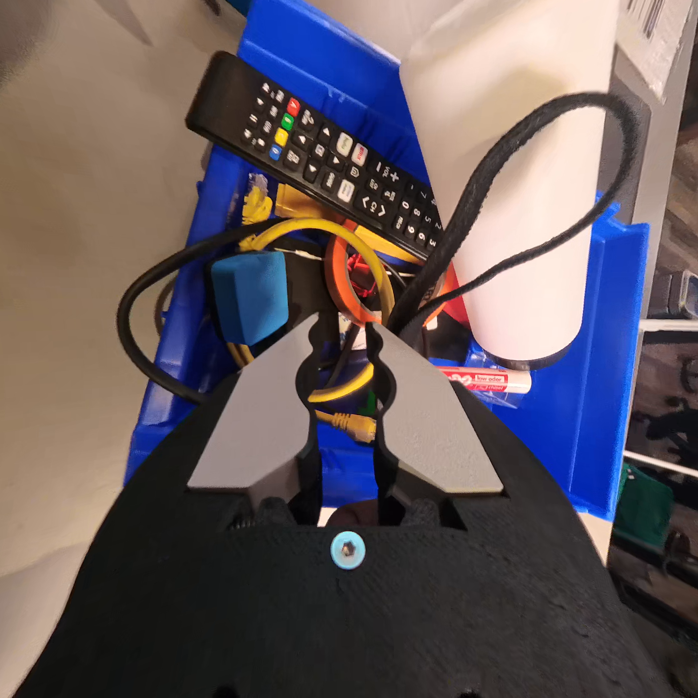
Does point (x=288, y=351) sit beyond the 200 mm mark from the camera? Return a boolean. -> false
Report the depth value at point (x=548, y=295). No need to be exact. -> 17 cm
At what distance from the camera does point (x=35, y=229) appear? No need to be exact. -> 17 cm
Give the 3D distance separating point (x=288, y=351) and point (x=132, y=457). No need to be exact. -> 9 cm
